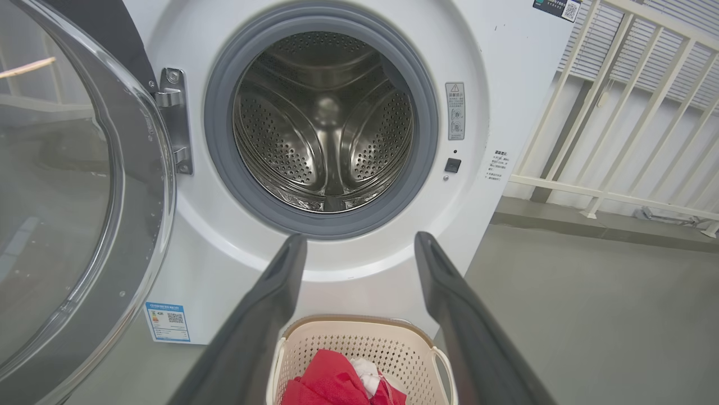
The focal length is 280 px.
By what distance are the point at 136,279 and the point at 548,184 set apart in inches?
64.14

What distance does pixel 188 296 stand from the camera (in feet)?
1.545

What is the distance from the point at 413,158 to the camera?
41.8 centimetres

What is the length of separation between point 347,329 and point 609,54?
1.517m

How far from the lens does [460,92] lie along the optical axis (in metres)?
0.366

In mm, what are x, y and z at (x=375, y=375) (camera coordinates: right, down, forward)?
(26, 274, 467)

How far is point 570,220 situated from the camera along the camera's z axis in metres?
1.371

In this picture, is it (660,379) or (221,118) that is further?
(660,379)

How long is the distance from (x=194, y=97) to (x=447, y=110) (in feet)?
1.103

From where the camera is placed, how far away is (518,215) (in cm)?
136.0

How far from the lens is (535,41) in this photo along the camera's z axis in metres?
0.316

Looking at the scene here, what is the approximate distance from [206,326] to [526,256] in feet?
4.204

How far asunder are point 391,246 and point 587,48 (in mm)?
1338

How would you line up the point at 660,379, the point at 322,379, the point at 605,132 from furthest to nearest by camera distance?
the point at 605,132, the point at 660,379, the point at 322,379

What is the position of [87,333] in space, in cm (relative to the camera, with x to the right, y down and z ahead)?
(-23.6, 10.1, 22.3)

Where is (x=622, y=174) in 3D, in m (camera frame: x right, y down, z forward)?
(1.334, -0.215, 1.340)

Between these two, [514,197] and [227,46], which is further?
[514,197]

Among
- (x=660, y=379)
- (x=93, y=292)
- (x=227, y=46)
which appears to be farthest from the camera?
(x=660, y=379)

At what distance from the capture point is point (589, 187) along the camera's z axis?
138.9 cm

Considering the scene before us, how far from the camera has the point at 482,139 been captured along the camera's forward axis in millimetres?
390

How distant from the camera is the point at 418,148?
0.404 m

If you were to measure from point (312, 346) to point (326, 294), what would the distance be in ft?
0.361

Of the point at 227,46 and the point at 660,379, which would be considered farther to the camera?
the point at 660,379
